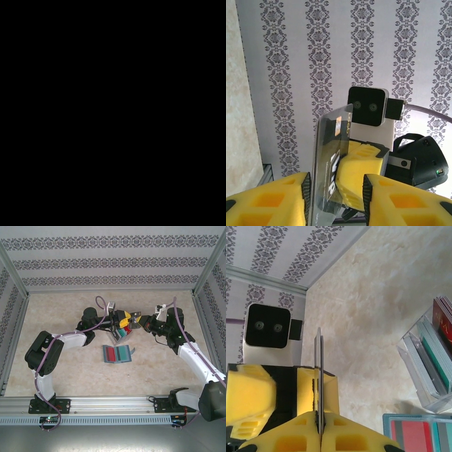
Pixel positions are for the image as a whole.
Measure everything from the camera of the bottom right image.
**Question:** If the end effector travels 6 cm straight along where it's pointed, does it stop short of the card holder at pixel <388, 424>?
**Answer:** Yes.

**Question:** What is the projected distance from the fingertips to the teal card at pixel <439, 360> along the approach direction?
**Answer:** 12.3 cm.

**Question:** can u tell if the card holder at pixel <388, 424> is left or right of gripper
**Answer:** Right.

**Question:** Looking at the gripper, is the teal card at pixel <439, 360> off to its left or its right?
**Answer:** Right.

